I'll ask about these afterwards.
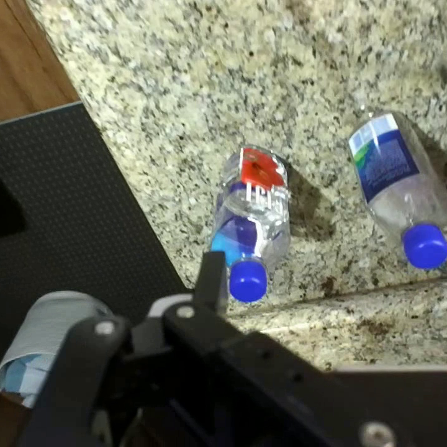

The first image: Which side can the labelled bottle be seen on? right
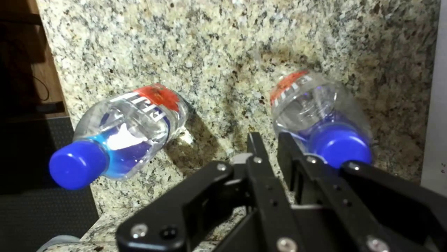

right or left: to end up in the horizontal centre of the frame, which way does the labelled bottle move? right
